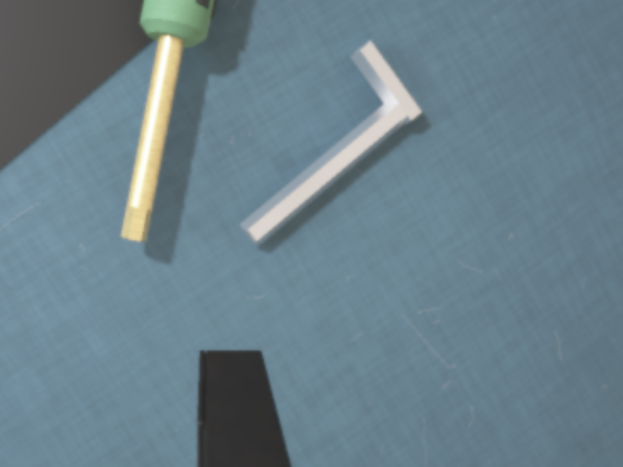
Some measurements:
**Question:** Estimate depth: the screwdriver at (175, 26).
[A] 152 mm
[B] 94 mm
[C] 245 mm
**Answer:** [C] 245 mm

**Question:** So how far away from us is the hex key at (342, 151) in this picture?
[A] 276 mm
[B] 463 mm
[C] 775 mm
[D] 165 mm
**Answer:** [A] 276 mm

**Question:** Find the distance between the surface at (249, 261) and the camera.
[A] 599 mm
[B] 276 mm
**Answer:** [B] 276 mm

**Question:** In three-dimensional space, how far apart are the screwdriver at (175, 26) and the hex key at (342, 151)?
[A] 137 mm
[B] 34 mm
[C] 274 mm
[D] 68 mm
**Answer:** [D] 68 mm

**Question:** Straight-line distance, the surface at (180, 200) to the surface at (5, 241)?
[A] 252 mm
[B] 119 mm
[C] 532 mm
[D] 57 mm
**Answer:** [D] 57 mm

